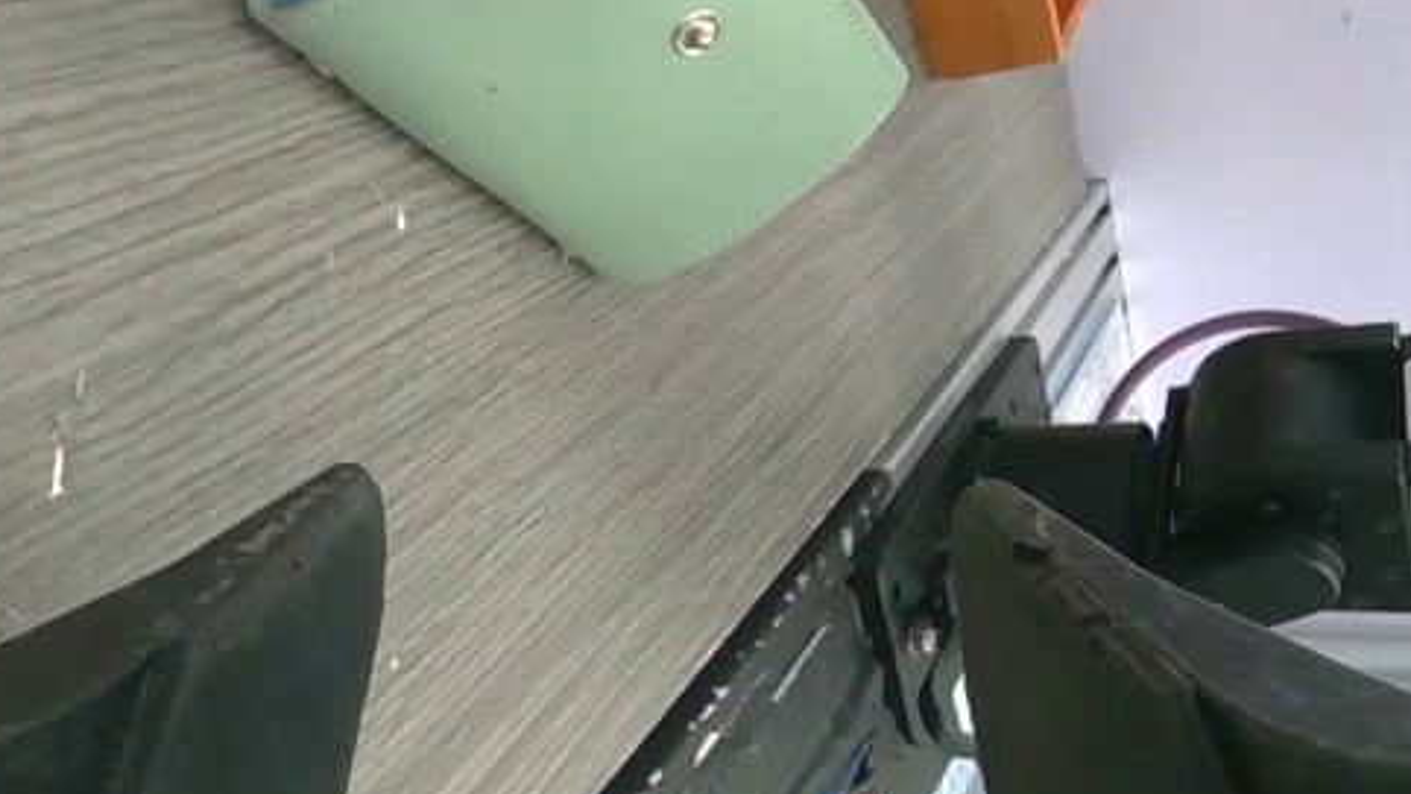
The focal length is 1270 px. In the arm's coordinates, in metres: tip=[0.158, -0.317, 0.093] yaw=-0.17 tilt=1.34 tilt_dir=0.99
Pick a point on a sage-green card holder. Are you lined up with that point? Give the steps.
Sage-green card holder: at (595, 21)
Going straight down, the gripper lands at: (211, 534)
Error right in the image ≈ 0.030 m
Error up in the image ≈ 0.085 m
Image right, in the arm's axes = (cos(yaw), sin(yaw)) = (cos(-0.17), sin(-0.17)) = (0.986, -0.169)
Image up, in the arm's axes = (-sin(yaw), cos(yaw)) = (0.169, 0.986)
Move = error right × image right + error up × image up = 0.030 × (0.986, -0.169) + 0.085 × (0.169, 0.986) = (0.044, 0.079) m
Target = tip + move = (0.158, -0.317) + (0.044, 0.079) = (0.202, -0.238) m
Distance to move = √(0.044² + 0.079²) = 0.090 m
Lined up (within 0.02 m)? 0.090 ≥ 0.02, so no
